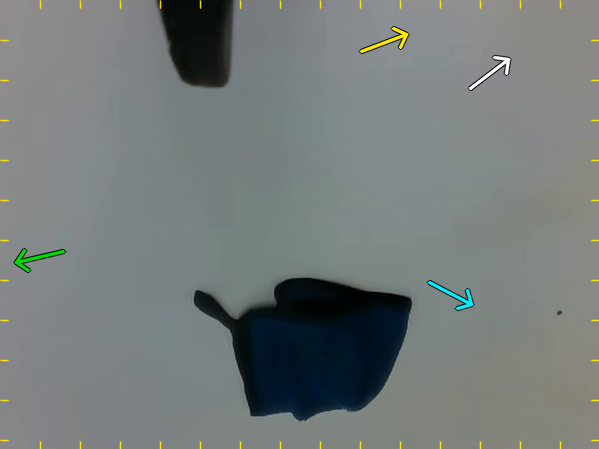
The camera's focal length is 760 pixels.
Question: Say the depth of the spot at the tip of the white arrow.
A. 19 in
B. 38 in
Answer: A.

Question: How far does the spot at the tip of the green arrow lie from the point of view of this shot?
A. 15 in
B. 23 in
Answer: B.

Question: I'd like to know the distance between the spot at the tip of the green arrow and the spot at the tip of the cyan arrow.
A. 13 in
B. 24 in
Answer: A.

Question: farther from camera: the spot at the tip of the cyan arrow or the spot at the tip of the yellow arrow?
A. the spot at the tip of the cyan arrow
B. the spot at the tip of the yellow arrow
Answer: A.

